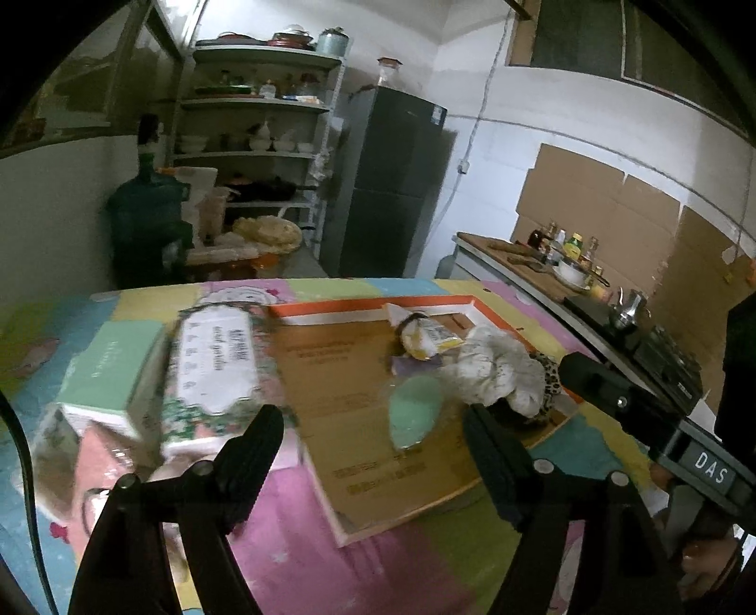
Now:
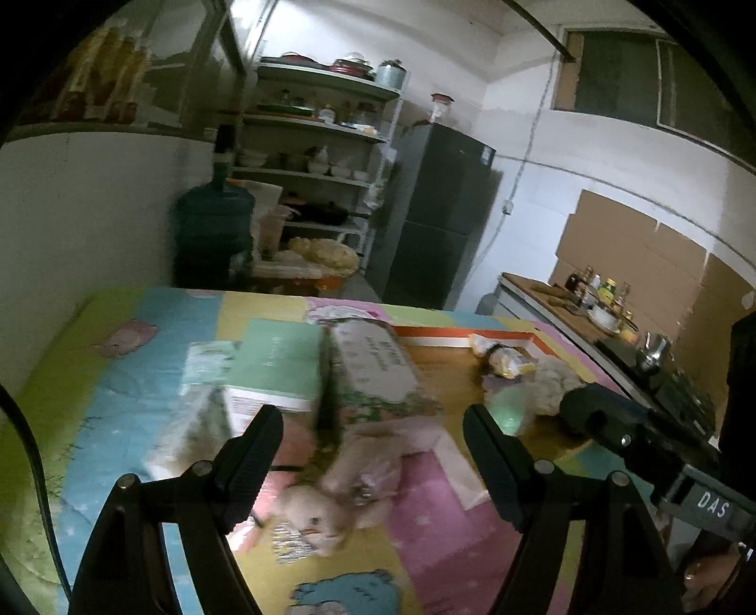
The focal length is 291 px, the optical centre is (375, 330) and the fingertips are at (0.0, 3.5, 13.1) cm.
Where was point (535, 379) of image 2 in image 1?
[459, 359]
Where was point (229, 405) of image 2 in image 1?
[71, 422]
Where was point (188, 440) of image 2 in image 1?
[37, 460]
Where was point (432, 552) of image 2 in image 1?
[293, 600]
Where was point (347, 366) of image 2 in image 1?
[180, 368]
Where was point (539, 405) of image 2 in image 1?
[463, 395]
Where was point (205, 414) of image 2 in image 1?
[52, 433]
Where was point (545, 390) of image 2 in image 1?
[471, 374]
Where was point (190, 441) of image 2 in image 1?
[39, 461]
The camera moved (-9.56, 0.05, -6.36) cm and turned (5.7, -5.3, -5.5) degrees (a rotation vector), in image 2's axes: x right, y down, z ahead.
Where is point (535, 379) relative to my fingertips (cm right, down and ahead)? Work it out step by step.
Same point in image 1: (459, 359)
Lens distortion: too large to triangulate
Depth ≈ 30.1 cm
Right of the camera ≈ 18.8 cm
Down from the camera ≈ 5.8 cm
Offset = (right, down, depth) - fingertips = (18.8, 5.8, 30.1) - (0.0, 3.5, 13.1) = (18.8, 2.3, 17.0) cm
Between the fingers? no
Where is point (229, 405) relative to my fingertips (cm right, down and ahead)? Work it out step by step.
Same point in image 1: (71, 422)
Lens distortion: too large to triangulate
Depth ≈ 17.6 cm
Right of the camera ≈ -9.9 cm
Down from the camera ≈ 5.1 cm
Offset = (right, down, depth) - fingertips = (-9.9, 5.1, 17.6) - (0.0, 3.5, 13.1) = (-9.9, 1.6, 4.5) cm
Between the fingers? no
